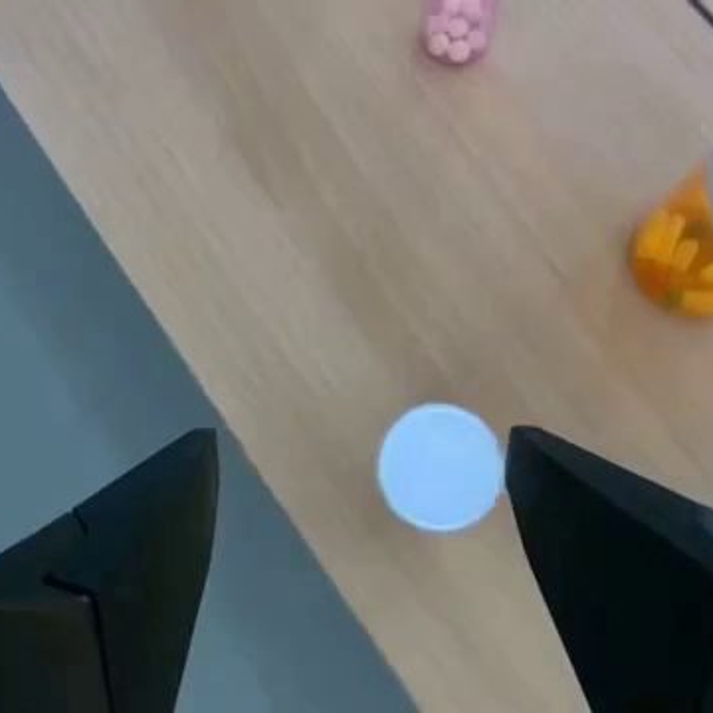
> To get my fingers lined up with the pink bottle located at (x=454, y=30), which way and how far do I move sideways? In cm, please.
Right 3.4cm
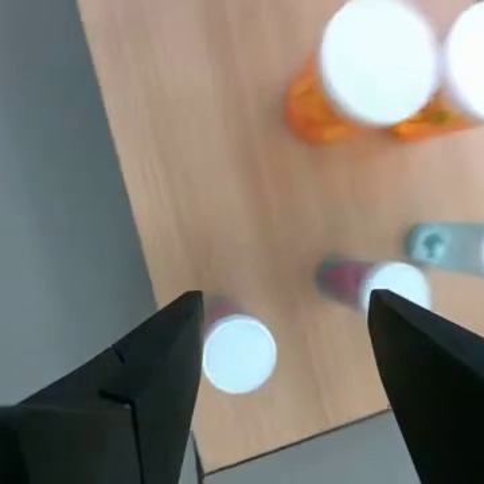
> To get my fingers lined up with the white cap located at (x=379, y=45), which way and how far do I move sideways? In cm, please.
Right 3.3cm
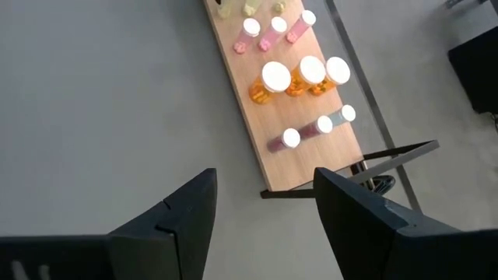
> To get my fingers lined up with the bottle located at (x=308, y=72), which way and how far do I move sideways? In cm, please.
Right 8.2cm
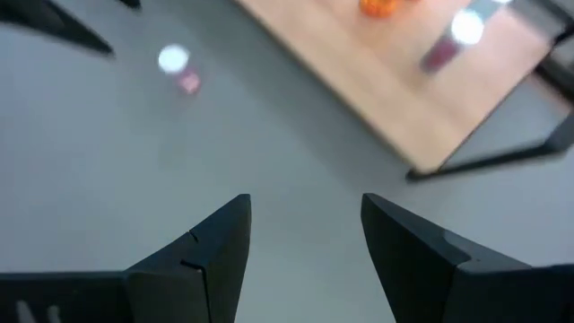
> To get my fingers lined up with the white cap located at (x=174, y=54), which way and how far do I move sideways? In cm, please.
Left 11.7cm
